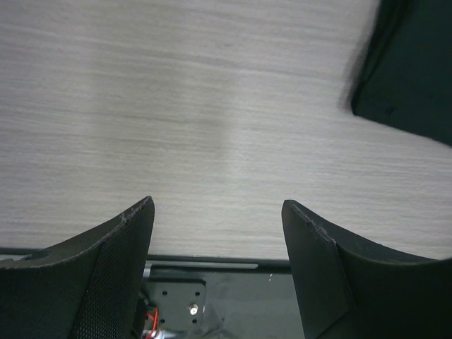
### What direction, left or right, puts the gripper in line with the dark cloth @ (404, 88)? Return JSON.
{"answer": "right"}

### How far forward of the tool tip is the dark cloth, along the tool axis? I need it in centimeters. Return JSON.
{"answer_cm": 19.2}

